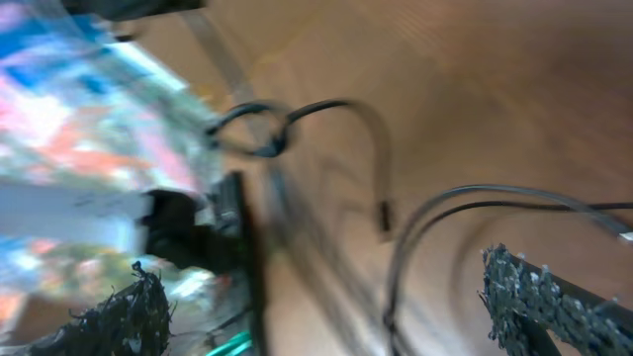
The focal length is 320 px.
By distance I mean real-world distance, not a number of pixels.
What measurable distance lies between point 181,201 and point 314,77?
371 millimetres

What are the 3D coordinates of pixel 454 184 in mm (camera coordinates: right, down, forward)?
(152, 9, 346)

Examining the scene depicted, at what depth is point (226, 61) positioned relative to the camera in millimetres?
860

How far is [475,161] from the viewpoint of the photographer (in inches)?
13.50

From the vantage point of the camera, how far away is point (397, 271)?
33.8cm

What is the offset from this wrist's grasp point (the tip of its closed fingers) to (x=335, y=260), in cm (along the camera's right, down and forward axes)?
(2.7, 6.8, 30.0)

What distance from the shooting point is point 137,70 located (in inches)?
32.51

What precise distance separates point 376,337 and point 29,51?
95.4cm

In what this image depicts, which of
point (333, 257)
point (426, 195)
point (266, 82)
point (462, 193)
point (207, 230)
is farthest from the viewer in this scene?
point (266, 82)

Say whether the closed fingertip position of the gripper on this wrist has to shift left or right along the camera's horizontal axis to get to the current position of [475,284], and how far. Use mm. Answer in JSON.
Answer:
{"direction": "right", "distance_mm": 145}

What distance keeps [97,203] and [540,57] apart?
1.748ft

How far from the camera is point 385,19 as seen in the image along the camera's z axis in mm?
596

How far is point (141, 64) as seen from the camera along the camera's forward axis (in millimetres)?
818

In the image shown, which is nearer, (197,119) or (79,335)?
(79,335)

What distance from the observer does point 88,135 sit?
902 mm

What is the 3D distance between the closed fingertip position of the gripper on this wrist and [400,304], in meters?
0.257

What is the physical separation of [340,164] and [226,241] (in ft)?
0.680

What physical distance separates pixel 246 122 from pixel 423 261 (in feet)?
1.806

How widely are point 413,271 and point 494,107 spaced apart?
205 mm

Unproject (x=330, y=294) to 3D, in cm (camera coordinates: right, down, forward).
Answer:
(2.0, 13.8, 37.6)

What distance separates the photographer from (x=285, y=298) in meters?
0.415

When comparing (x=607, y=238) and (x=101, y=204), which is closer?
(x=607, y=238)

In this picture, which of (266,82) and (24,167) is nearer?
(266,82)

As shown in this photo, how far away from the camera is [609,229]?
9.66 inches

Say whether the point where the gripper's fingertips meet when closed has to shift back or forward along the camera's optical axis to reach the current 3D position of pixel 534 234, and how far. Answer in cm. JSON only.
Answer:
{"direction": "forward", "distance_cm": 18.0}

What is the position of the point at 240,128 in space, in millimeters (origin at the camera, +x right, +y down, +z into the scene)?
(-172, -115, 759)

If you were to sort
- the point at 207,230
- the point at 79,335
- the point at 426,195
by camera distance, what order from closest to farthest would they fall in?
1. the point at 79,335
2. the point at 426,195
3. the point at 207,230
